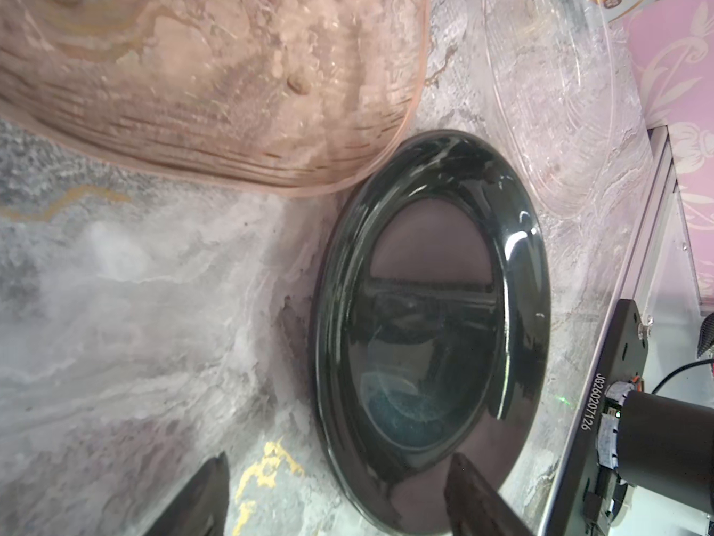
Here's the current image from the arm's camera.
I want to know how far point (173, 154) is from the camera. Use m. Answer in JSON. -> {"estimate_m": 0.095}
How far into the scene is point (14, 429), counting from the camera, in m? Answer in JSON. -> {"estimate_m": 0.076}
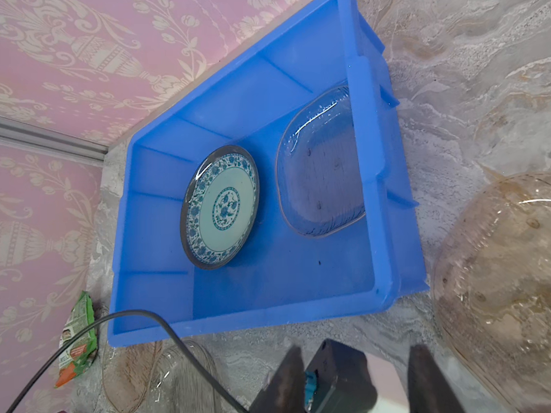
I want to know how far point (133, 154) is from the camera. Use m. Answer in JSON. -> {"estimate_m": 0.486}
How far into the scene is point (90, 246), counting from the camera, in m? Answer in JSON. -> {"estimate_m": 0.868}
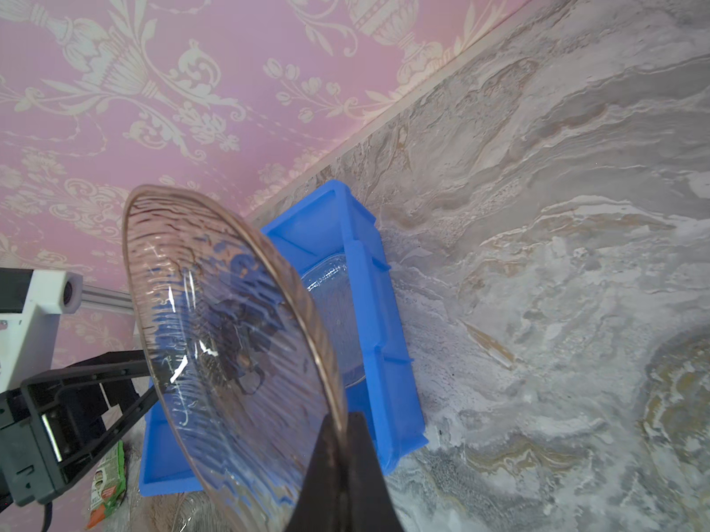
I want to know how far point (402, 502) is from the camera. Use m. Answer in JSON. -> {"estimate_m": 0.282}
How far into the scene is point (441, 338), counting from the camera, in m? Answer in JSON. -> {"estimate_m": 0.301}
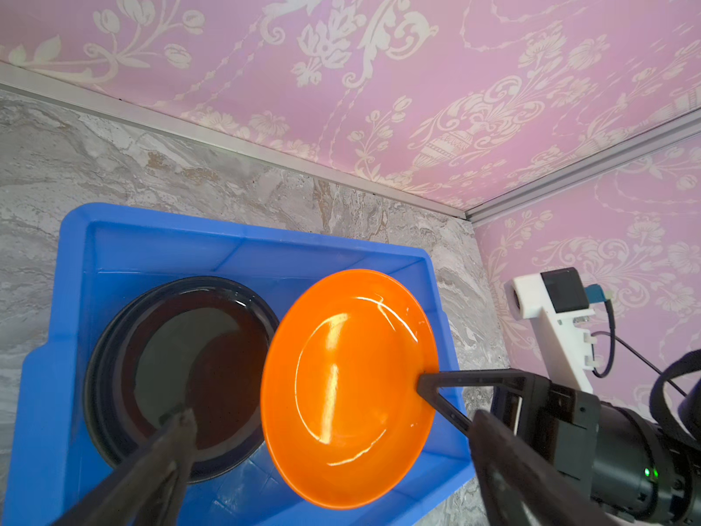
I want to know how far point (627, 183) is from the camera. Use m. Answer in JSON. -> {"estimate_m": 0.601}
How far into the scene is point (146, 379), counting from the camera, in m? Answer in JSON. -> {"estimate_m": 0.213}
